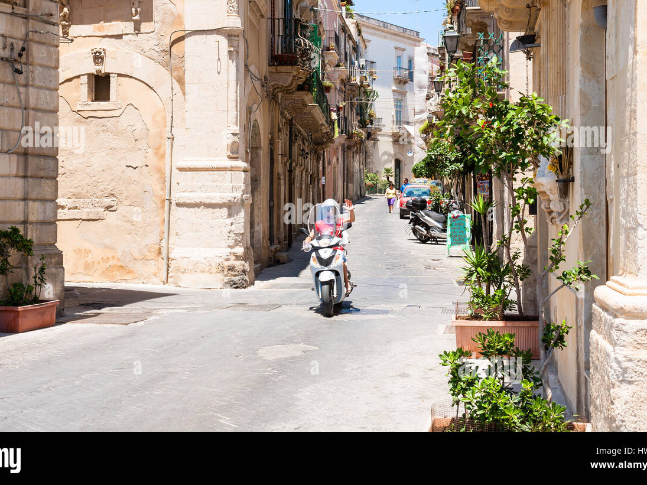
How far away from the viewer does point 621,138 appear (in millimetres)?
4080

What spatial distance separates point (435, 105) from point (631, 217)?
29622 millimetres

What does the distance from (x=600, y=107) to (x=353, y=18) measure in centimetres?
5547

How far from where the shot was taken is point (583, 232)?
4.88m

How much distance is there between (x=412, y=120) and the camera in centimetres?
7372

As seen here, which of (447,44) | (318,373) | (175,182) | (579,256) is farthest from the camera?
(447,44)

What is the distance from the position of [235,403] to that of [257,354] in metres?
2.10

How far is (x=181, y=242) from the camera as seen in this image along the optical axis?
48.7 feet

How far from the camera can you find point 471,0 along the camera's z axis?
2084 cm

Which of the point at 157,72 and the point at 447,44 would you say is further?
the point at 447,44

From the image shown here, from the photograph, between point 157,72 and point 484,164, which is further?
point 157,72

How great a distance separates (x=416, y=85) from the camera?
7454 centimetres

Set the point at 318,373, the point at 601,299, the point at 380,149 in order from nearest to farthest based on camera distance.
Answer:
the point at 601,299
the point at 318,373
the point at 380,149

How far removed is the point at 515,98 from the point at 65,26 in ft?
30.4

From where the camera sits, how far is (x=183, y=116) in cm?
1501

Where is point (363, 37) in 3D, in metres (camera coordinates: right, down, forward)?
(3.66, -18.67, 67.92)

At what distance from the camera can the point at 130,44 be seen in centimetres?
1529

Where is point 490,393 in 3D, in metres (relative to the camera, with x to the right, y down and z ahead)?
(0.95, 0.86, 4.24)

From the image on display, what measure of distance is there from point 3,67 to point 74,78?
5943mm

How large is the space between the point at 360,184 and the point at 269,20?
4720 cm

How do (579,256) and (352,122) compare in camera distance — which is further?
(352,122)

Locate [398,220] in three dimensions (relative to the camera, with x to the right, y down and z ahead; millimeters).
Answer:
(3611, -1080, 35916)

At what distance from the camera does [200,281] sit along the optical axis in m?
14.6
